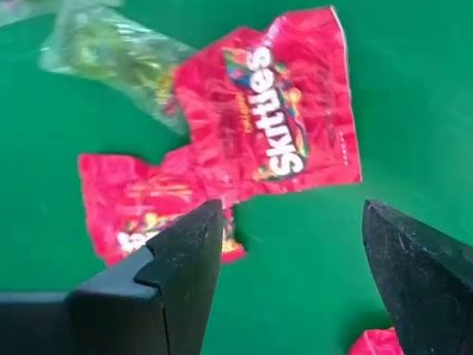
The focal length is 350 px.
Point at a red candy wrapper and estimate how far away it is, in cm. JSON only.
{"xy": [264, 92], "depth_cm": 15.3}
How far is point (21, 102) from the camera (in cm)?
17.7
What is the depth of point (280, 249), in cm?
18.4
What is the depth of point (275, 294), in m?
0.193
